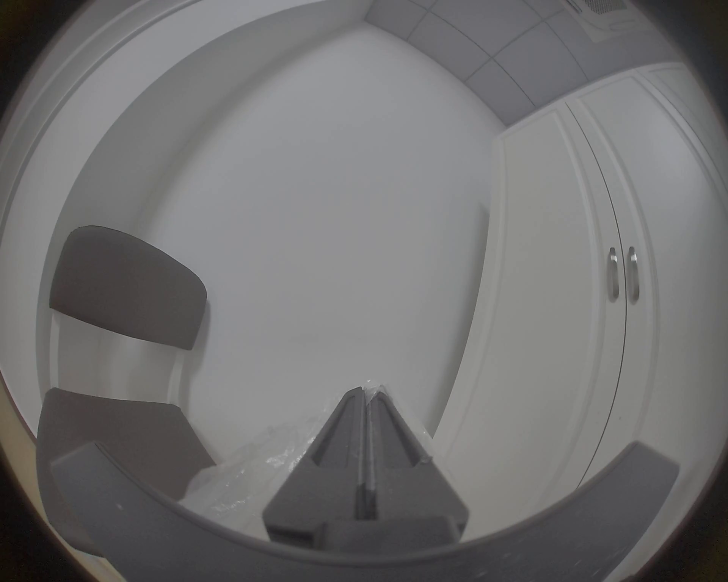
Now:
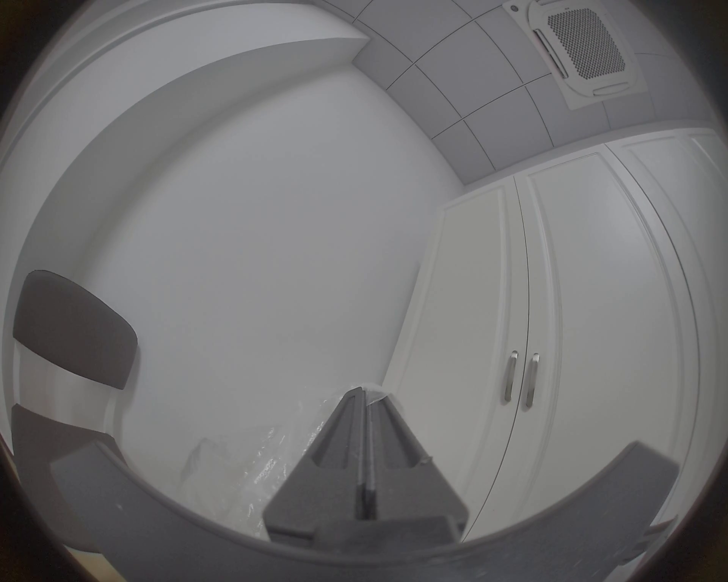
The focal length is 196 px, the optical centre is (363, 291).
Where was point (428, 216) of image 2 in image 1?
[480, 155]
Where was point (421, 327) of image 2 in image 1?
[508, 248]
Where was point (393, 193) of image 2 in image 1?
[442, 133]
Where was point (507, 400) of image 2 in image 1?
[616, 296]
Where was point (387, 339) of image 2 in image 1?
[462, 277]
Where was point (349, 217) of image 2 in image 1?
[408, 156]
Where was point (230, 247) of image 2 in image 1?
[297, 189]
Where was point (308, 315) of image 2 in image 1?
[385, 252]
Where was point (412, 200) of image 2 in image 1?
[462, 140]
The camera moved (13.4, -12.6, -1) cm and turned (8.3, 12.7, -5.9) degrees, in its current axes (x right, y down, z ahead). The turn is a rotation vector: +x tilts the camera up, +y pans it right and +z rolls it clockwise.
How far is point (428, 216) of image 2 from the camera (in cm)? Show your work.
Match in image 1: (480, 155)
Lens distortion: too large to triangulate
Depth by eye ≈ 123.1 cm
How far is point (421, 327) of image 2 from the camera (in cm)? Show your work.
Match in image 1: (508, 248)
Lens distortion: too large to triangulate
Depth by eye ≈ 60.5 cm
